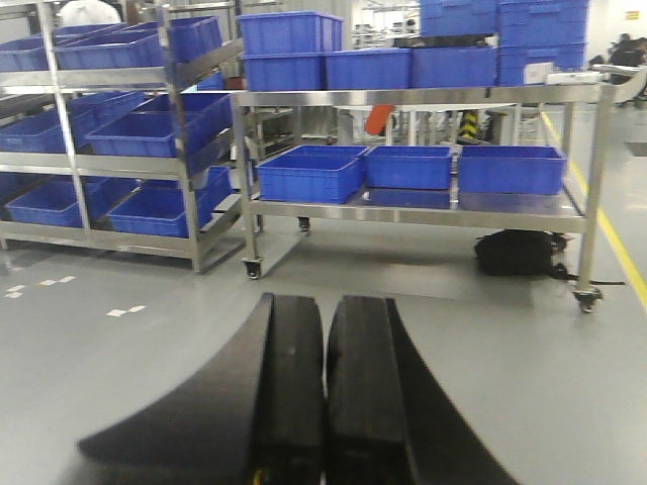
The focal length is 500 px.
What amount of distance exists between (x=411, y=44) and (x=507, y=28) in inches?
14.75

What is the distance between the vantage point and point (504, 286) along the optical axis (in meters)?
2.112

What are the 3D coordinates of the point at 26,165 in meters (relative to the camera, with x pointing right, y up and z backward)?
(-1.386, 0.259, -2.469)

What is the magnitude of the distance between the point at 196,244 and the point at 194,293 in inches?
9.87

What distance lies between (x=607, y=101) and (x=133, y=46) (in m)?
1.791

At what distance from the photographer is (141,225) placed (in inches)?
93.43

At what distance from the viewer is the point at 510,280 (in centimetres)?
217.4

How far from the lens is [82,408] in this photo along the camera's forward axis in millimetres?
1501

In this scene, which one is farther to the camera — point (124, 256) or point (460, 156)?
point (124, 256)

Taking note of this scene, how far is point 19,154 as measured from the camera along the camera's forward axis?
8.072ft

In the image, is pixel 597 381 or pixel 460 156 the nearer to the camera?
pixel 597 381

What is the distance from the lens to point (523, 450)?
4.211 feet

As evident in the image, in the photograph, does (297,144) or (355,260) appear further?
(297,144)

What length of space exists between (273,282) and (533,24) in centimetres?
145.0

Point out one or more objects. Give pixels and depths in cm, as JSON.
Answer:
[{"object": "wheeled steel trolley", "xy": [425, 98], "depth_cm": 189.2}]

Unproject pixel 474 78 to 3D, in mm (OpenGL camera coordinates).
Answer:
(628, 538, -1932)

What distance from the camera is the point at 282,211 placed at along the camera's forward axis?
216.8cm

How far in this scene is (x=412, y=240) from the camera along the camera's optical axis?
2.627 meters
